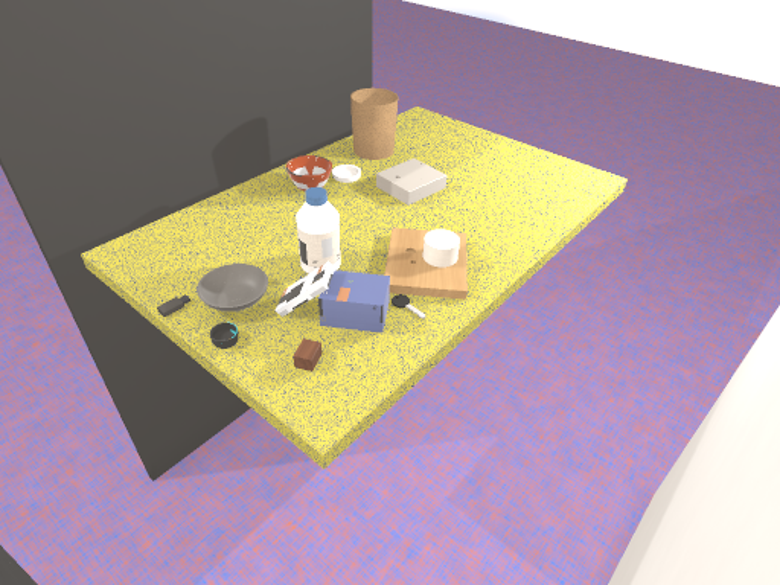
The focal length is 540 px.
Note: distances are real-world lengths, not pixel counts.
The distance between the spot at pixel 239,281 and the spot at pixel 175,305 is 9 centimetres.
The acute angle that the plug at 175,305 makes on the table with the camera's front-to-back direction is 41°.
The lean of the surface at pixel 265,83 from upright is 0°.
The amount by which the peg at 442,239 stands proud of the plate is 3 centimetres.
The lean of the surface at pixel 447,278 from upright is 90°.
